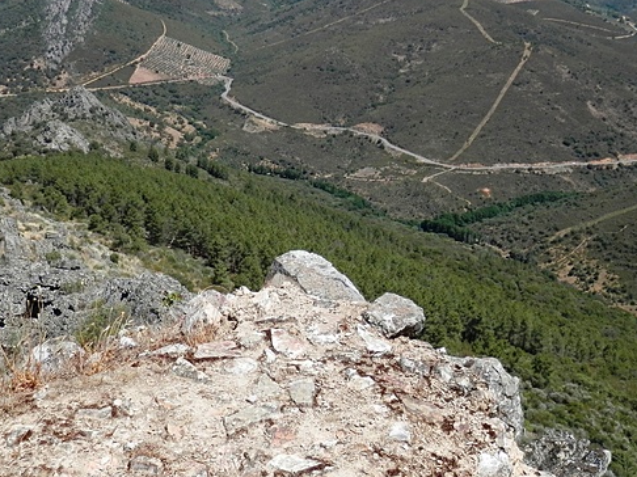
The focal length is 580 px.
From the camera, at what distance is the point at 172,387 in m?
8.02

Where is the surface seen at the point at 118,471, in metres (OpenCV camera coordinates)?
(-2.27, 2.64, 6.38)

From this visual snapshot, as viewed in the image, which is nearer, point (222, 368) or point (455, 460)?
point (455, 460)

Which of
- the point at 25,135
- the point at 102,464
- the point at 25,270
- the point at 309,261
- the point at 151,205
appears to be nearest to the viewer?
the point at 102,464

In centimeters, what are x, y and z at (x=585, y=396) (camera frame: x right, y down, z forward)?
(1437, 854, 3064)

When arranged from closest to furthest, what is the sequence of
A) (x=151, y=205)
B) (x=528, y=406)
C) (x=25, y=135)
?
(x=528, y=406)
(x=151, y=205)
(x=25, y=135)

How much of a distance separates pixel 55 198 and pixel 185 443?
111 ft

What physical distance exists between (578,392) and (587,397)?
618 mm

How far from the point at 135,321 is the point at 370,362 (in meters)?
7.82

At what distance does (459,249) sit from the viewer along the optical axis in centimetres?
7973

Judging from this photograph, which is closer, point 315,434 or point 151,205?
point 315,434

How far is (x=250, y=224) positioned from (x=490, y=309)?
18076mm

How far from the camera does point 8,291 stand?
16273 millimetres

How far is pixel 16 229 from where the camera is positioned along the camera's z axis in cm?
2780

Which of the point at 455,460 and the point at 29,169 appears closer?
the point at 455,460

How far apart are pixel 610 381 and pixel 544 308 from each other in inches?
621

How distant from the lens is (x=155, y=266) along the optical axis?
3161cm

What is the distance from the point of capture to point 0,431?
6.91m

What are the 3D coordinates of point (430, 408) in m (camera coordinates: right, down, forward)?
(1.60, 2.43, 8.10)

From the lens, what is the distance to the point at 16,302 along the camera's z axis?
52.6 feet

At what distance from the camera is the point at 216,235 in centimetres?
3757

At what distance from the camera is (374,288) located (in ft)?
117

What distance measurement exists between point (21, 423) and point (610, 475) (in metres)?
20.3
